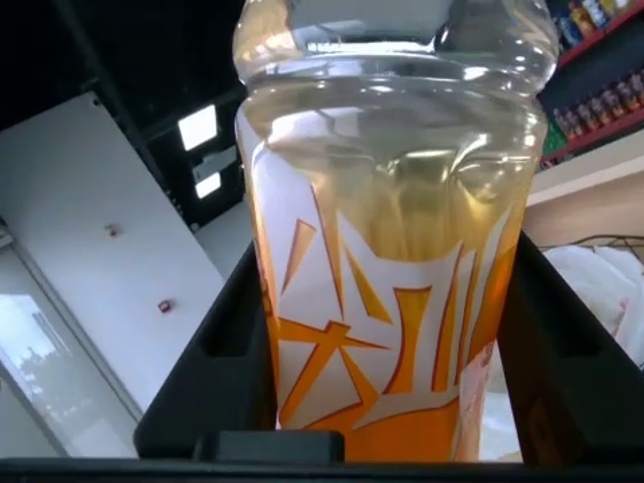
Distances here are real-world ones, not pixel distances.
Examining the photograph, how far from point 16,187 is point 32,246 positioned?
394mm

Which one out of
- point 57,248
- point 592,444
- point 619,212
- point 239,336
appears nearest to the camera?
point 592,444

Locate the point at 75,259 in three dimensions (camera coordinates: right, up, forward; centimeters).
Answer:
(-158.3, -11.8, 293.0)

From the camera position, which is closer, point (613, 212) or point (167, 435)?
point (167, 435)

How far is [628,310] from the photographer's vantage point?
18.44 inches

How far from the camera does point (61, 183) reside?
2.967 meters

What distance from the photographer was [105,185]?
301.1 centimetres

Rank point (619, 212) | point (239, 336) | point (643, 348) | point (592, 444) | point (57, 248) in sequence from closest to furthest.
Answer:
point (592, 444), point (239, 336), point (643, 348), point (619, 212), point (57, 248)

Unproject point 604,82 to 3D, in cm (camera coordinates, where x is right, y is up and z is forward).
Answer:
(143.9, 81.2, 212.2)

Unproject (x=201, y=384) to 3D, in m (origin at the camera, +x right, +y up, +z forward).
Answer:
(-0.020, -0.024, 0.075)

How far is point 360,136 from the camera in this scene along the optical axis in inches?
3.02

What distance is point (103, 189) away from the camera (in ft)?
9.873

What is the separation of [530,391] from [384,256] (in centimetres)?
4.0

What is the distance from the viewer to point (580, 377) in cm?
7.2

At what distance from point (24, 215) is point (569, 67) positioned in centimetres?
337.9

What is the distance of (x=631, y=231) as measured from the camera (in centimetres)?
74.2

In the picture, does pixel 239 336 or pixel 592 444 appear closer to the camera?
pixel 592 444

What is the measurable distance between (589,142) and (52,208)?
10.495ft

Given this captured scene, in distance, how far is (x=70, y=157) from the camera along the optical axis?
117.85 inches

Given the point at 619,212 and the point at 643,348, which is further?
the point at 619,212

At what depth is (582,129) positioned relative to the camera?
205.6 cm

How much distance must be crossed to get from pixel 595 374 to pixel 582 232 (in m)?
0.913

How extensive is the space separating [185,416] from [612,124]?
7.793 ft
